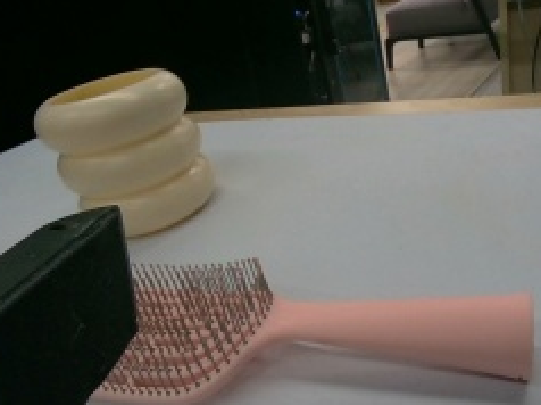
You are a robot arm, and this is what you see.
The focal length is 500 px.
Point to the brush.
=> <312, 328>
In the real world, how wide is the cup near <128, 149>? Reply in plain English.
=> Best guess: 97 millimetres.
